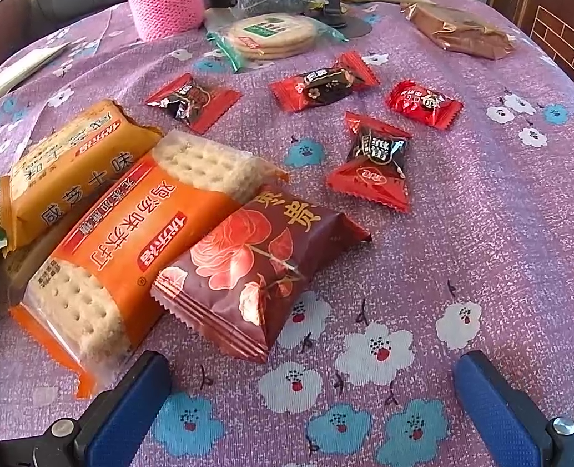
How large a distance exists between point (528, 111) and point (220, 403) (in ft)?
0.812

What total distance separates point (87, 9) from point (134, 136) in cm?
148.2

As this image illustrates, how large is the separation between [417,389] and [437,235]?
0.066 meters

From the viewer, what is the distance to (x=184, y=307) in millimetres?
102

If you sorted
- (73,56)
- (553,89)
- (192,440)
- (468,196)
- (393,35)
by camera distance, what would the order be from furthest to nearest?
(73,56)
(393,35)
(553,89)
(468,196)
(192,440)

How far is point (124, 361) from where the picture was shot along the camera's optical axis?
0.111 meters

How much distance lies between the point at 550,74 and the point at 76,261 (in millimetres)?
358

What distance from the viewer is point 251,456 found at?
9.2 centimetres

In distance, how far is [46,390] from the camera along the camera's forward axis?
105mm

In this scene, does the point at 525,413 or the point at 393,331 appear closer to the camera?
the point at 525,413

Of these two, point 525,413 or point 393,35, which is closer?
point 525,413

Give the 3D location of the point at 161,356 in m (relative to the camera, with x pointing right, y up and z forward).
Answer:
(-0.043, -0.041, 0.105)

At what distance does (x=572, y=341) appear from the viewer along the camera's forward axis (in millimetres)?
96

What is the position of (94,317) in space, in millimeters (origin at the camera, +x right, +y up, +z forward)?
(-68, -28, 104)

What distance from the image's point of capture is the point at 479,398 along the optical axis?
3.21 inches

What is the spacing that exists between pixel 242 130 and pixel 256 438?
152 millimetres

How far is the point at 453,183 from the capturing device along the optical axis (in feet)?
0.496

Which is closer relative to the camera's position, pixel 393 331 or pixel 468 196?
pixel 393 331

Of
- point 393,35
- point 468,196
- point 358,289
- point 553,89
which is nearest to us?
point 358,289

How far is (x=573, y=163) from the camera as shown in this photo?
0.484ft

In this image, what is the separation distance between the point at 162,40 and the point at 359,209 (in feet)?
0.898

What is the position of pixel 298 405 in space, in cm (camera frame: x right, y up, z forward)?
(0.3, -5.6, 10.2)

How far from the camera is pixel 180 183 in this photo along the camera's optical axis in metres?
0.139
